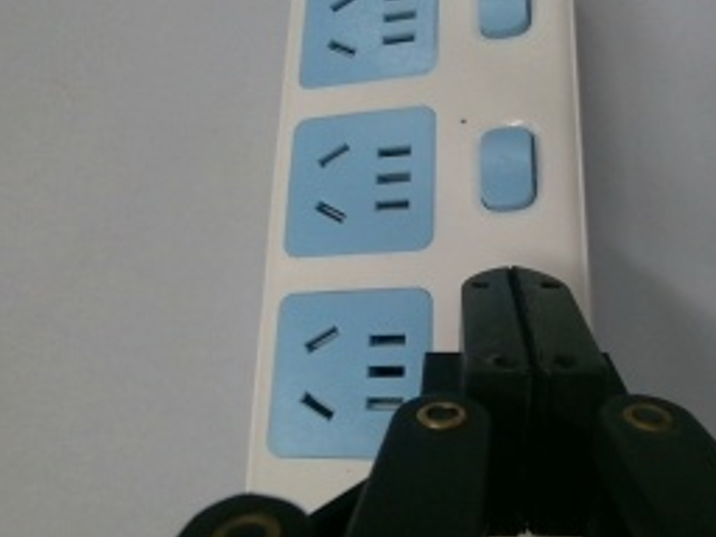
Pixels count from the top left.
[request] Who's closer to the camera, the spot at (499, 351) or the spot at (37, 51)?
[reply] spot at (499, 351)
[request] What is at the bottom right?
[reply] A black gripper.
[request] Pick the nearer of the spot at (563, 110) and the spot at (306, 102).
[reply] spot at (563, 110)
[request] Compare the spot at (543, 490) with the spot at (432, 48): which one is closer to the camera?
[reply] spot at (543, 490)
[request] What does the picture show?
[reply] A black robotic gripper is over a white power strip with light blue sockets and switches, lying on a plain grey surface.
[request] What depth does the camera see the power strip at (415, 199) at, in inches? Digits only.
[reply] 5.1
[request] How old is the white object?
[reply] Can't tell from the photo.
